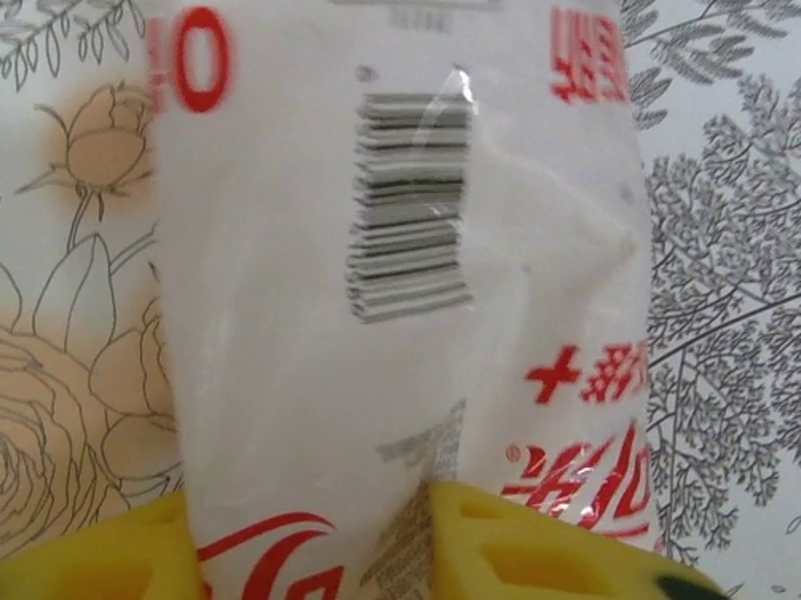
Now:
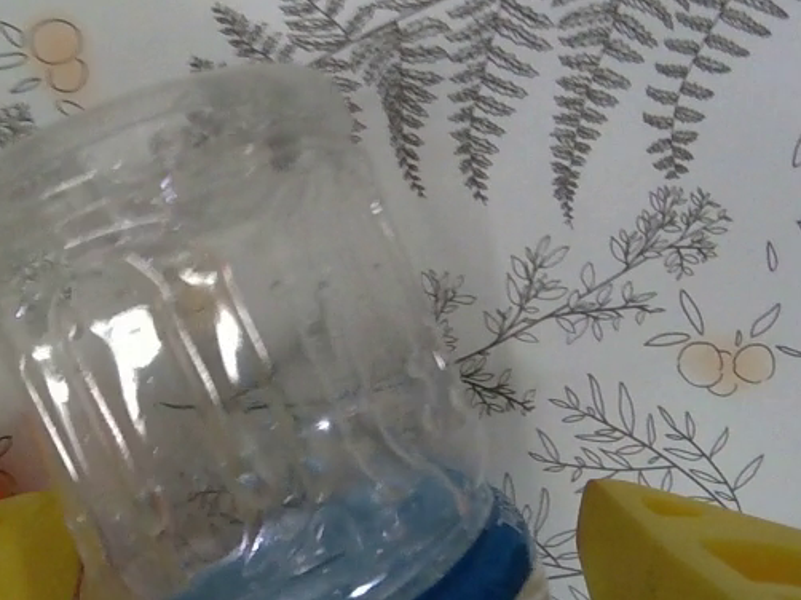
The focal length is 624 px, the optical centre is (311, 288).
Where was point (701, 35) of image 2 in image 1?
out of view
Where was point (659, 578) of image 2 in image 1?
on the gripper
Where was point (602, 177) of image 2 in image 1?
out of view
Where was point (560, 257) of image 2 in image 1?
out of view
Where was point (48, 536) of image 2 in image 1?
on the gripper
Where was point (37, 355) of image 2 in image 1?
out of view
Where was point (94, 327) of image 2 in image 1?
out of view
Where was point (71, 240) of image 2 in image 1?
out of view
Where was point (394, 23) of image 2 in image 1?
out of view
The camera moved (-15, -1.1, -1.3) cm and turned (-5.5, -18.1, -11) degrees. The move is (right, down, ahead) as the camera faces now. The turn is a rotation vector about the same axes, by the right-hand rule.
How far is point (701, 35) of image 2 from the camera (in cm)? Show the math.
In image 1: out of view, so can't triangulate
Depth by eye: about 12.4 cm
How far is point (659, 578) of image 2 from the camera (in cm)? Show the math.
In image 1: it moves with the camera, so can't triangulate
Depth by eye: about 7.3 cm
